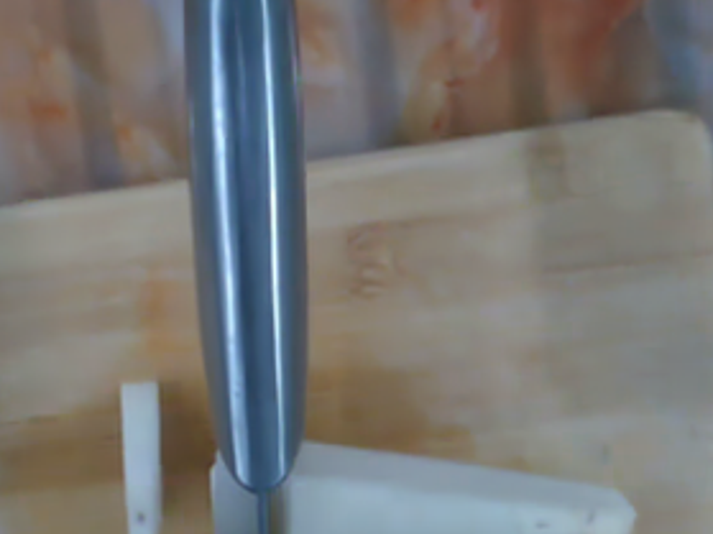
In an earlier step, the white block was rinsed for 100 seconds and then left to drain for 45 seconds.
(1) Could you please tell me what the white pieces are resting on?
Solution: The white pieces are resting on a wooden cutting board.
(2) What's the distance from my viewpoint to the knife near [246, 195]?
Solution: I'd say 16 centimetres.
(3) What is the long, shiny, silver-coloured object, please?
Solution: A knife handle
(4) What's the length of the vector from the knife near [246, 195] to the white radish near [443, 519]?
Solution: Straight line: 12 centimetres.
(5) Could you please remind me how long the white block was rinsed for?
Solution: The white block was rinsed for 100 seconds.
(6) Estimate how far the thin cut slice near [139, 468] lies from the spot at pixel [405, 221] in the physical scene.
Solution: Just about 10 centimetres.
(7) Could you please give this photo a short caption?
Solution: Slicing white food on a wooden board
